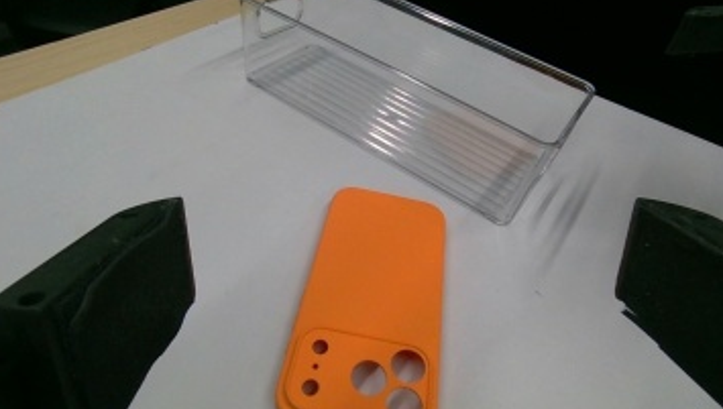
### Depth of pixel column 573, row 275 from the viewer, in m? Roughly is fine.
Looks like 0.28 m.

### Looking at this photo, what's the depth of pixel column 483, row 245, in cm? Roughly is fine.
Around 29 cm.

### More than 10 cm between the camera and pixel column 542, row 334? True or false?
True

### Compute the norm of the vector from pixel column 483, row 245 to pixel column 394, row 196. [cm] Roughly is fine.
Roughly 7 cm in a straight line.

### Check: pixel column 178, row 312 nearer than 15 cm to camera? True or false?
True

